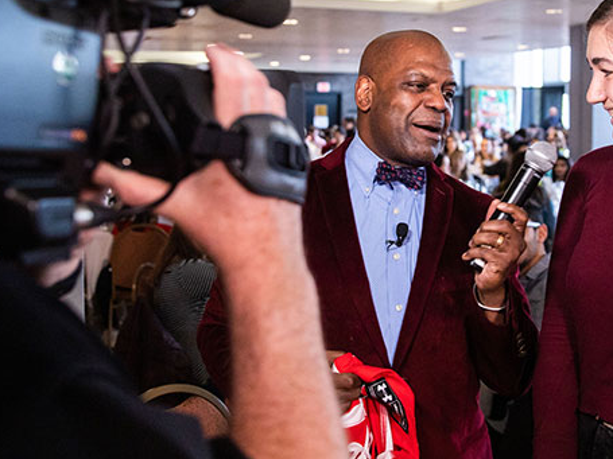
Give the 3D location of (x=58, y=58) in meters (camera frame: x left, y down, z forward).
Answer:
(0.17, -0.12, 0.61)

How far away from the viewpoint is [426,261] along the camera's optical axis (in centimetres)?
180

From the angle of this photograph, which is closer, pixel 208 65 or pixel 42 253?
pixel 42 253

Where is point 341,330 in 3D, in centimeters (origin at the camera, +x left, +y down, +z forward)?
(-8, 21, 181)

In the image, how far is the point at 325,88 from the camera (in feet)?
86.8

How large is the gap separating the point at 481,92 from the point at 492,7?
12.8 m

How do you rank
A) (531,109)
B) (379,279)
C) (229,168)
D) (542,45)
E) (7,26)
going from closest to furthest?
1. (7,26)
2. (229,168)
3. (379,279)
4. (542,45)
5. (531,109)

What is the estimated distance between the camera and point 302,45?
1489 centimetres

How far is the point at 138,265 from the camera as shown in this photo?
4.79 meters

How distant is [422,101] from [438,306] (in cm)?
46

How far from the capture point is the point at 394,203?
1923 millimetres

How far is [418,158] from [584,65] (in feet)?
29.3

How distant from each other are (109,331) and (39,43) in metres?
4.54

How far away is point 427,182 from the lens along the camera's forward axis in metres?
1.92

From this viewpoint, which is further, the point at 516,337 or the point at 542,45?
the point at 542,45

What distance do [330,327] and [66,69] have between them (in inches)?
49.9

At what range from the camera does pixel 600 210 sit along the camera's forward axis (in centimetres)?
158

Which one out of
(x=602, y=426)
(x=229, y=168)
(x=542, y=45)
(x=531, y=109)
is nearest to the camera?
(x=229, y=168)

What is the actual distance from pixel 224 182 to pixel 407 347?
1131 millimetres

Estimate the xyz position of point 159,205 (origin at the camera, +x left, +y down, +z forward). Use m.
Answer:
(0.12, -0.02, 0.73)

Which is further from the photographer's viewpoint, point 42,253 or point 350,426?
point 350,426

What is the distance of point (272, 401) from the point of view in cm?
70

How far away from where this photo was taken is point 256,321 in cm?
72
